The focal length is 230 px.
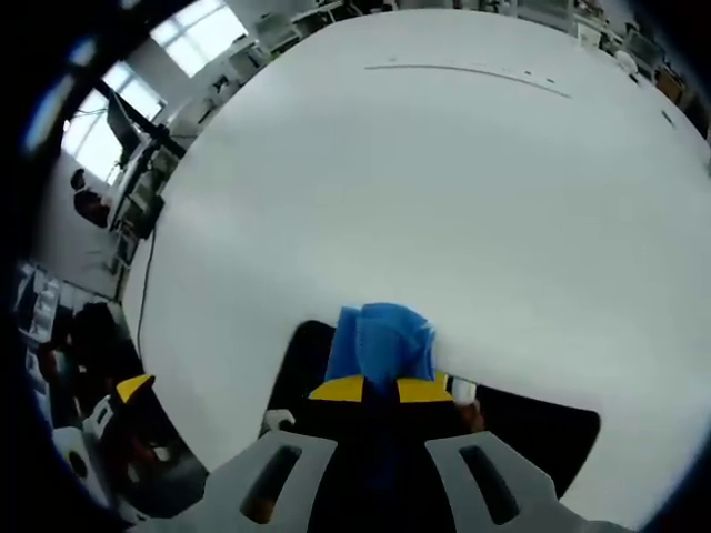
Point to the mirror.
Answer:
(556,439)

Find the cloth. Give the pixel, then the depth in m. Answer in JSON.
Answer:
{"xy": [381, 339], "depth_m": 0.107}

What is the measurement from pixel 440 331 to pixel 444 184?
106 millimetres

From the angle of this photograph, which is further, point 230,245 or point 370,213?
point 230,245

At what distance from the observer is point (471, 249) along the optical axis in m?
0.143

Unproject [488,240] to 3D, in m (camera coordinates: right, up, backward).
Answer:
(0.078, 0.020, -0.141)

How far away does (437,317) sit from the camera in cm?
13.7

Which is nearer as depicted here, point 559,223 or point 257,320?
point 559,223

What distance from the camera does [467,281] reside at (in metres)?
0.138

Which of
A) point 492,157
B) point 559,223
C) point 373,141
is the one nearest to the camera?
point 559,223

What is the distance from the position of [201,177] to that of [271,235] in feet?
0.852

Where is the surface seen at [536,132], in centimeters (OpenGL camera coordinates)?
(15.8, 13.3, -15.3)

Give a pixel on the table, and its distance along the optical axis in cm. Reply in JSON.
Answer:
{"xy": [444, 189], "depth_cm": 16.1}

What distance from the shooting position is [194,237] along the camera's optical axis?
0.245 metres

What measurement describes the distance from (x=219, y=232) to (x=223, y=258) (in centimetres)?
4.0

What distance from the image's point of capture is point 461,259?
143mm

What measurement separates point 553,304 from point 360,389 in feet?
0.418

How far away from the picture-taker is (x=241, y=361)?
0.168 m

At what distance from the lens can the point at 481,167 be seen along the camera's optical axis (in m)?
0.158

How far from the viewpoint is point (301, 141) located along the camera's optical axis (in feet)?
0.757
